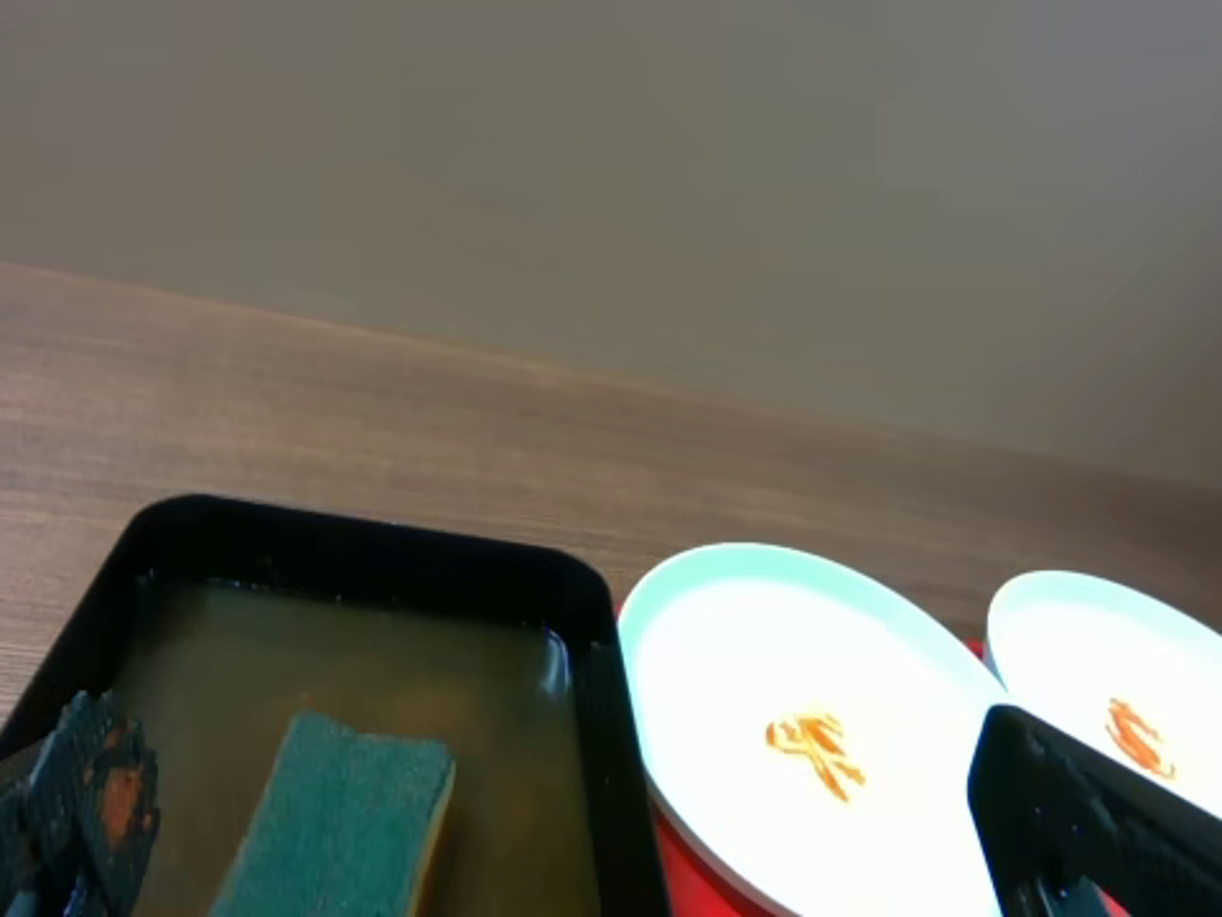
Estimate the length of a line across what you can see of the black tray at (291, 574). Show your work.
True size ≈ 18.8 cm
Edges: (19, 705), (627, 705)
Apparent size = 627 - 19 = 608 px
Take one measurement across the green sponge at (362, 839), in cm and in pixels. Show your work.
True size ≈ 5.0 cm
Edges: (257, 809), (428, 859)
Apparent size = √((428 - 257)² + (859 - 809)²) = 178 px
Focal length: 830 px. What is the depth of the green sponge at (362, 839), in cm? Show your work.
Depth = focal length · true size / apparent size = 830 · 5.0 / 178 = 23.3 cm
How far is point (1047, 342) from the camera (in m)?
0.672
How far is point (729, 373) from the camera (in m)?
0.654
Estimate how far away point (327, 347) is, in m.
0.558
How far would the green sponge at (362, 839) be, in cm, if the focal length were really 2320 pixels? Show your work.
Depth = focal length · true size / apparent size = 2320 · 5.0 / 178 = 65.2 cm
